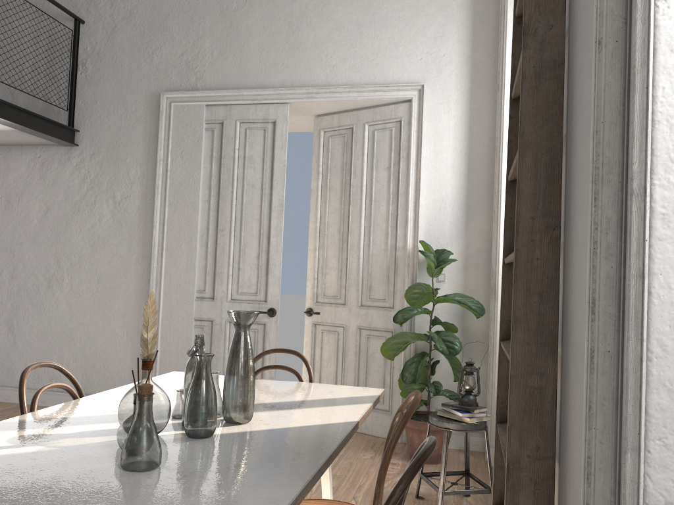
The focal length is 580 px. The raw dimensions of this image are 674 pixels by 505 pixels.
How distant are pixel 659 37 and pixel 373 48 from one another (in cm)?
448

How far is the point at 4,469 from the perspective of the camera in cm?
145

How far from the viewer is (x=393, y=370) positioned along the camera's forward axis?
481 centimetres

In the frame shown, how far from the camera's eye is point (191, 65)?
530 centimetres

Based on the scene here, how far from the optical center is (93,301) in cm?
540

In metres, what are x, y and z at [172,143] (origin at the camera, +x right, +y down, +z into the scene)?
(-1.49, -1.04, 5.30)

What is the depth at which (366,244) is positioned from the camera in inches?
199

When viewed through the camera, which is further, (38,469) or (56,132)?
(56,132)

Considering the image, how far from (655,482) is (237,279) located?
4.63m

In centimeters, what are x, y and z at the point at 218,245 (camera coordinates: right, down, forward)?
(-105, -11, 517)

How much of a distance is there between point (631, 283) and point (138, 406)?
1.22m

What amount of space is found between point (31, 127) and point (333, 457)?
442 centimetres

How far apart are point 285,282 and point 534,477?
152ft

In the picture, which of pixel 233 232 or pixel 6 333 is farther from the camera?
pixel 6 333

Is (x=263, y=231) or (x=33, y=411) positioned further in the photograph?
(x=263, y=231)

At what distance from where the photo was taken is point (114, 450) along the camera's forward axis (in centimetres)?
165

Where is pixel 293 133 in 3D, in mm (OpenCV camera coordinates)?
(-3384, -9574, 45122)

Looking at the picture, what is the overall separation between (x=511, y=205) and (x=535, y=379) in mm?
669

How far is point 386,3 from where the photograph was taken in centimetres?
493

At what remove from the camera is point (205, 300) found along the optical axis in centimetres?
517

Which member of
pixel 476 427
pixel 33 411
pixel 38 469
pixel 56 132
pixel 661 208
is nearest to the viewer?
pixel 661 208

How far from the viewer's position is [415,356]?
4.28 metres

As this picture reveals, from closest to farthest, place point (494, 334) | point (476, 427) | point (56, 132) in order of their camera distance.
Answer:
point (476, 427) → point (494, 334) → point (56, 132)
